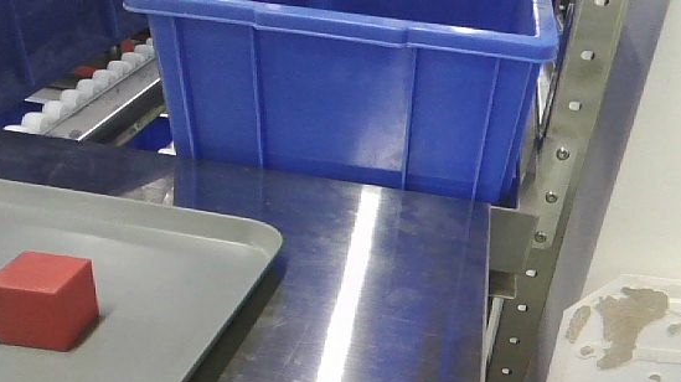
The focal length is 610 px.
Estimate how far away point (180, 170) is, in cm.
53.9
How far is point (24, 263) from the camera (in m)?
0.318
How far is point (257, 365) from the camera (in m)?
0.325
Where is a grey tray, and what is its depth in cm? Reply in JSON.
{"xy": [175, 269], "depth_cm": 39.4}
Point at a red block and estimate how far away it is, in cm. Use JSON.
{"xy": [46, 297], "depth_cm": 29.9}
